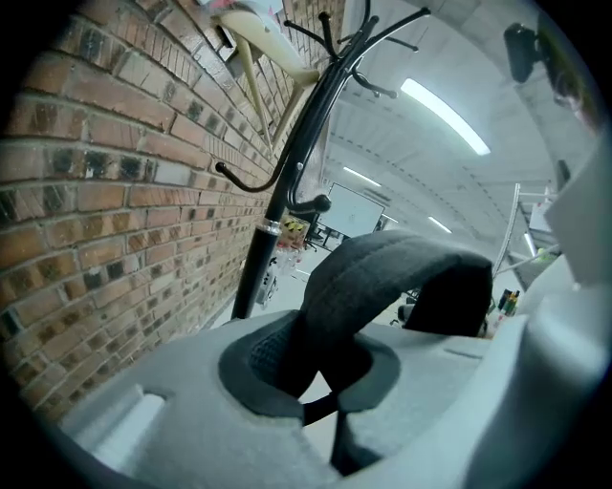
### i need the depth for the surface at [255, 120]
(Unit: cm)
47.3 cm from the camera.

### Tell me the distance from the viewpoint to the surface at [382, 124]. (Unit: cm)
Approximately 184.4 cm.

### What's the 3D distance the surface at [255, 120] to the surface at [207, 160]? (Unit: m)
0.285 m or so.

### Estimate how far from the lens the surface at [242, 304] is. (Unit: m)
The depth is 0.296 m.

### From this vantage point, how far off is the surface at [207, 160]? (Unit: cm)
It's 37.0 cm away.

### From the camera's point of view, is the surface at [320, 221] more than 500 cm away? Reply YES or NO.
NO

